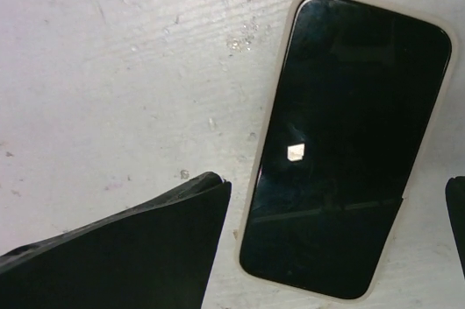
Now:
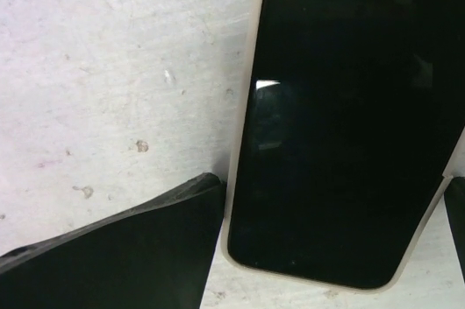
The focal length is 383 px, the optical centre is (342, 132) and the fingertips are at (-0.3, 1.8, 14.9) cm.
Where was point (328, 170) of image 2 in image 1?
[320, 193]
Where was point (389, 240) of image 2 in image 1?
[365, 253]
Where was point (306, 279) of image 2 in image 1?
[299, 289]
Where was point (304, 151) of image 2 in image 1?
[303, 178]
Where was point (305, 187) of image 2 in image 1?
[302, 206]
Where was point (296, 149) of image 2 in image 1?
[297, 176]
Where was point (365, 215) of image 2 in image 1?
[346, 231]
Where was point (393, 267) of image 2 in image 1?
[368, 278]
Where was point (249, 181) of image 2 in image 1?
[261, 201]
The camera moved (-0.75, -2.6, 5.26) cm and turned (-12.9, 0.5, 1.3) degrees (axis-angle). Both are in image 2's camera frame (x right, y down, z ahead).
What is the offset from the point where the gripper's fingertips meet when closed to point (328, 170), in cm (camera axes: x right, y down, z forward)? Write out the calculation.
Match in image 1: (320, 193)
Lens distortion: small
Without the rotation = (320, 193) rotated by (12.9, -0.5, -1.3) degrees = (317, 107)
Parallax in y = 107 - 170 = -63 px
Pixels from centre = 107 - 132 = -25 px
Depth = (focal length · move down - pixels from centre · move ahead) / parallax = (383 · (-2.6) - (-25) · 5.26) / (-63) = (-995.8 - (-131.5)) / (-63) = -864.3 / (-63) = 13.7 cm
Right of the camera = (x - centre x) · depth / focal length = (328 - 342) · 13.7 / 383 = -0.5 cm
Down from the camera = (y - centre y) · depth / focal length = (170 - 132) · 13.7 / 383 = 1.4 cm
Offset = (right, down, depth) - fingertips = (-0.5, 1.4, 13.7) - (-0.3, 1.8, 14.9) = (-0.2, -0.4, -1.2) cm
Between the fingers? maybe
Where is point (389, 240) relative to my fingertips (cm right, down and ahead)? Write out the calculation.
Match in image 1: (365, 253)
Lens distortion: small
Without the rotation = (365, 253) rotated by (12.9, -0.5, -1.3) degrees = (362, 163)
Parallax in y = 163 - 240 = -77 px
Pixels from centre = 163 - 132 = 31 px
Depth = (focal length · move down - pixels from centre · move ahead) / parallax = (383 · (-2.6) - 31 · 5.26) / (-77) = (-995.8 - 163.06) / (-77) = -1158.86 / (-77) = 15.1 cm
Right of the camera = (x - centre x) · depth / focal length = (389 - 342) · 15.1 / 383 = 1.9 cm
Down from the camera = (y - centre y) · depth / focal length = (240 - 132) · 15.1 / 383 = 4.3 cm
Offset = (right, down, depth) - fingertips = (1.9, 4.3, 15.1) - (-0.3, 1.8, 14.9) = (2.2, 2.5, 0.2) cm
Between the fingers? maybe
